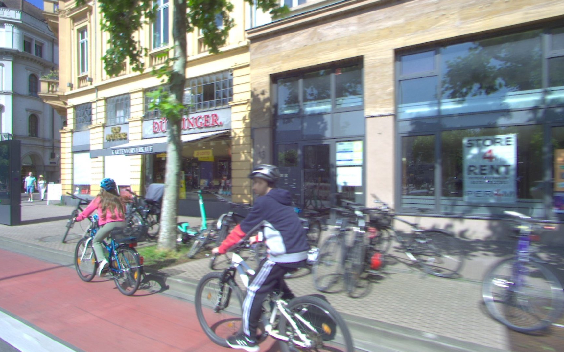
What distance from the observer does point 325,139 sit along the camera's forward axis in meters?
9.41

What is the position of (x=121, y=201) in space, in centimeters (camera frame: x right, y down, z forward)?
(-220, 33, 446)

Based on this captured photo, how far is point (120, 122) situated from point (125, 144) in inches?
98.4

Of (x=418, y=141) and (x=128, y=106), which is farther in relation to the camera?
(x=128, y=106)

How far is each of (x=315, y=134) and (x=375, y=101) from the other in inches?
77.9

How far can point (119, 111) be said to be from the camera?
15860 millimetres

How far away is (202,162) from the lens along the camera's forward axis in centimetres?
1621

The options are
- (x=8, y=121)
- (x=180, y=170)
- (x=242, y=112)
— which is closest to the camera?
(x=180, y=170)

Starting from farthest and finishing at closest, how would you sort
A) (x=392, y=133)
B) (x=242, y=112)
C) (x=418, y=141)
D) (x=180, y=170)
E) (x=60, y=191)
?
(x=60, y=191), (x=242, y=112), (x=418, y=141), (x=392, y=133), (x=180, y=170)

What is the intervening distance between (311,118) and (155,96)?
495cm

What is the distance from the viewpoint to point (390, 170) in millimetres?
8289

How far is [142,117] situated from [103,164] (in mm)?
3520

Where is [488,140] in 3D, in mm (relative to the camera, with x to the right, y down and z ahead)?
(4745, -784, 7379)

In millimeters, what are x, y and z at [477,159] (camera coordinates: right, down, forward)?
(4556, -372, 7490)

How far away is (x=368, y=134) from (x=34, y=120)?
36738 millimetres

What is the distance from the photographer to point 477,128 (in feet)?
24.5

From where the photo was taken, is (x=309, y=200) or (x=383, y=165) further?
(x=383, y=165)

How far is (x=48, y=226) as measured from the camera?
9501mm

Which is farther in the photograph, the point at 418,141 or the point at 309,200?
the point at 418,141

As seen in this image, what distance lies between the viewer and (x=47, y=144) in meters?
34.0

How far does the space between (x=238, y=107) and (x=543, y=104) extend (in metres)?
8.29

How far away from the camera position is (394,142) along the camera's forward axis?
830 centimetres

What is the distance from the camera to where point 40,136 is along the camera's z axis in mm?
33188
